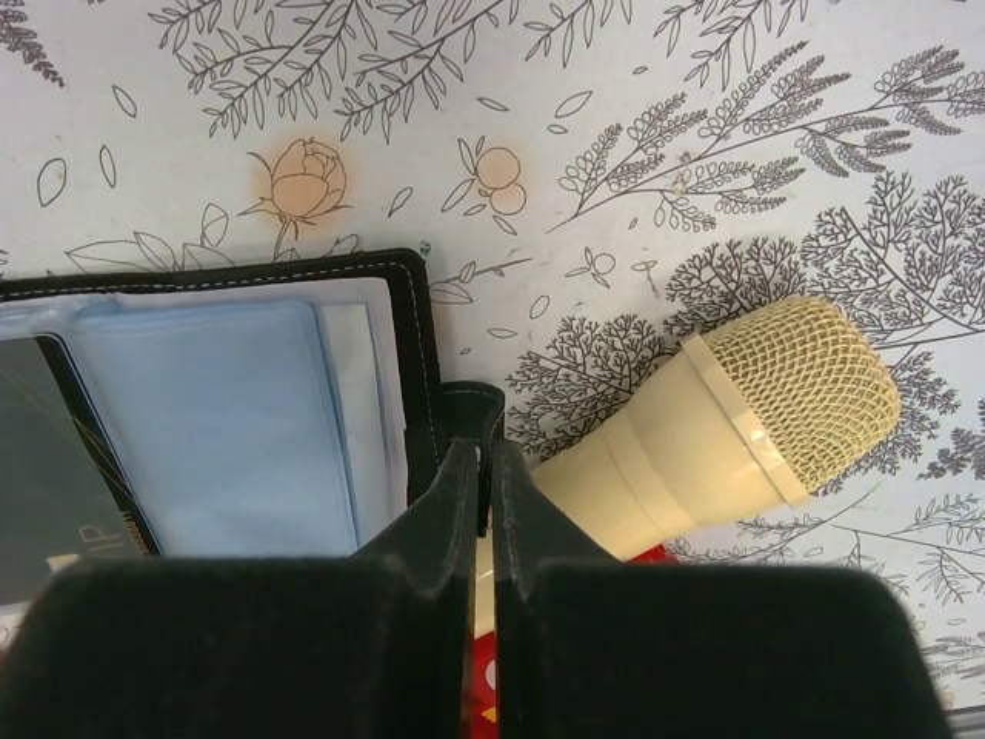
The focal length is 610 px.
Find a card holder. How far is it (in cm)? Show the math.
Pixel: (217, 404)
Edge pixels: (116, 445), (338, 421)
Apparent size = sqrt((338 - 116)^2 + (445 - 421)^2) = 223 px
Actual size ≈ 5.9 cm
Distance from the camera = focal length * actual size / apparent size = 610 * 5.9 / 223 = 16.1 cm
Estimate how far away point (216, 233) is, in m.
0.142
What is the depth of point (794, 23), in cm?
13.1
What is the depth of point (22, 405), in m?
0.149
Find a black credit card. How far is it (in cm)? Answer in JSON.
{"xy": [70, 511], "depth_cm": 16.8}
